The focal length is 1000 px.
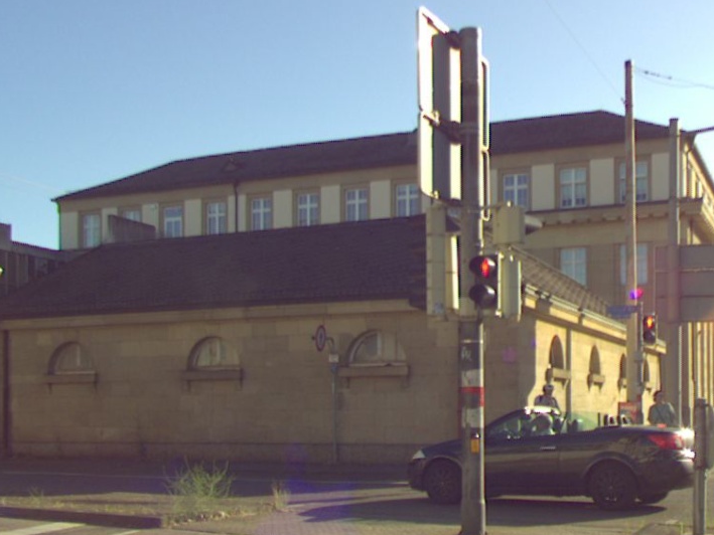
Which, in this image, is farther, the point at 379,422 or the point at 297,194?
the point at 297,194

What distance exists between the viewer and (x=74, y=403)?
84.6 ft

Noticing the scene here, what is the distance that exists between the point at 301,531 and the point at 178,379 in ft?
47.5

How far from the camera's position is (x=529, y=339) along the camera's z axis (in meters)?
21.8

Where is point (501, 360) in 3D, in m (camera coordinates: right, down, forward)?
(3.06, 1.91, 20.98)

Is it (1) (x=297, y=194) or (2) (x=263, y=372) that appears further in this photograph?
(1) (x=297, y=194)

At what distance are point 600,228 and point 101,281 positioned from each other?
26.7m

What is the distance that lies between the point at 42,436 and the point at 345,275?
9169mm

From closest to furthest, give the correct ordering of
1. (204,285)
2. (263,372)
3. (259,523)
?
(259,523) < (263,372) < (204,285)

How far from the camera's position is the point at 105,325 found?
25299 millimetres

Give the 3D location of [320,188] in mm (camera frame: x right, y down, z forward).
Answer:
(-1821, -3966, 53705)

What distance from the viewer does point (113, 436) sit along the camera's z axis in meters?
25.1

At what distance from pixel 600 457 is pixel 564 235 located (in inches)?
1406

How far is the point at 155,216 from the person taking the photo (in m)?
58.2

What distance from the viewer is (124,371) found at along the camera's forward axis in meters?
25.1

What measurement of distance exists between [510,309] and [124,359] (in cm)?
1681

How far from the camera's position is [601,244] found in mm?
46753

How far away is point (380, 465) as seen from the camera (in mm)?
21869

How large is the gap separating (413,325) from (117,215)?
40533mm

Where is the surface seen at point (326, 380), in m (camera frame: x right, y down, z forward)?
(-0.66, 2.51, 22.68)

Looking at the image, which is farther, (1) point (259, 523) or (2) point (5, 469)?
(2) point (5, 469)

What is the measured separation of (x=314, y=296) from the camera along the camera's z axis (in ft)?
75.2

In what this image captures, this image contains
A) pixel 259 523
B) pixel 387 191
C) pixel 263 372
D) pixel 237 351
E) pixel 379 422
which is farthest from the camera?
pixel 387 191
